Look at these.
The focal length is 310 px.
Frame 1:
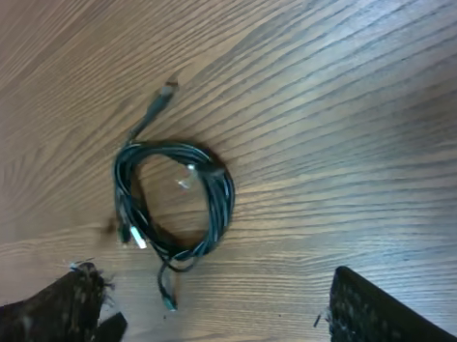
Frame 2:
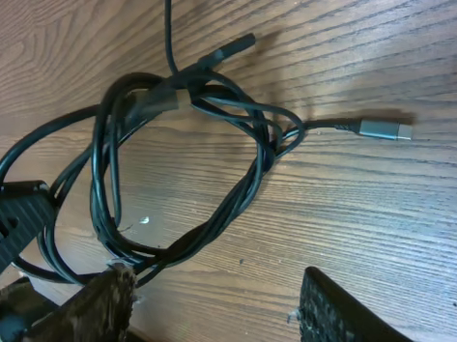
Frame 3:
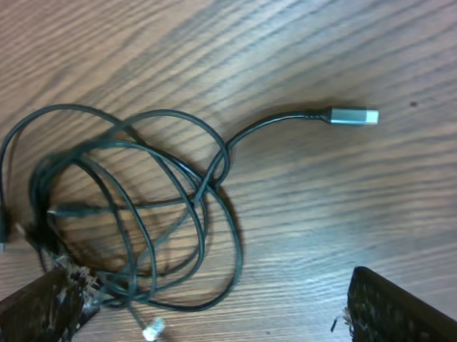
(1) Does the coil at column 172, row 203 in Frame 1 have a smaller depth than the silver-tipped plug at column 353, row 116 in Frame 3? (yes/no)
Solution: No
